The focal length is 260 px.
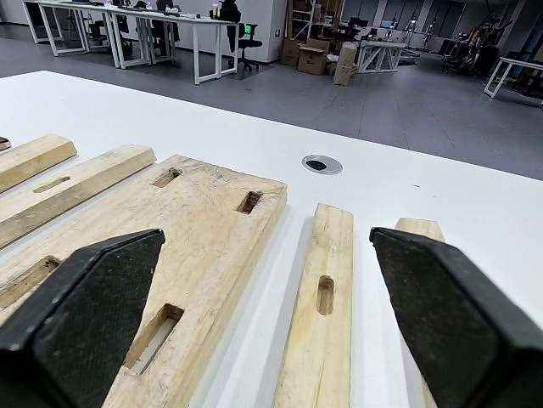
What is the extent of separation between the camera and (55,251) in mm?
169

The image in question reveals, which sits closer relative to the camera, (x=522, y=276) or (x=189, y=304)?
(x=189, y=304)

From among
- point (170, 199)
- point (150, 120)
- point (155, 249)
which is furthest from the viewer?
point (150, 120)

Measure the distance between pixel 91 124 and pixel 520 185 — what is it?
25.20 inches

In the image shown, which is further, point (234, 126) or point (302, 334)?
point (234, 126)

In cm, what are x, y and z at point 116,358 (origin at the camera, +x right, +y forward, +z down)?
(-4.1, 6.9, 3.7)

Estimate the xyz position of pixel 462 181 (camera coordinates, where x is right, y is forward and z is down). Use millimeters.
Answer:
(272, 364, -54)

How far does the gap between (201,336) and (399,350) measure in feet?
0.41

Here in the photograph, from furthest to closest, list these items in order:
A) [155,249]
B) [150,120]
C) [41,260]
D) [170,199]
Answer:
[150,120] > [170,199] > [41,260] > [155,249]

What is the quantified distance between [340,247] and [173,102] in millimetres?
459

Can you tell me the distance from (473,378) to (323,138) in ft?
1.41

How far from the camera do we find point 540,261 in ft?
0.81

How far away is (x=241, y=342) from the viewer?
160 mm

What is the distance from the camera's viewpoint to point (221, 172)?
273mm

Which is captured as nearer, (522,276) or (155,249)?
(155,249)

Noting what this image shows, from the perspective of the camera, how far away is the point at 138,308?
0.08 m

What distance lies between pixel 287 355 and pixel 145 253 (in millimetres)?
95

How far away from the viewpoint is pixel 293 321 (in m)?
0.15

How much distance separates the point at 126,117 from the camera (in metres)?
0.42

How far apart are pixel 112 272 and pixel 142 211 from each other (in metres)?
0.15

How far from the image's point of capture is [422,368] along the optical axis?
0.07 meters

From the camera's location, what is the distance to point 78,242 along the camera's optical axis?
0.18m

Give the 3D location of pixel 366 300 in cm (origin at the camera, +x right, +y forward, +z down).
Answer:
(7.3, 19.4, 6.1)
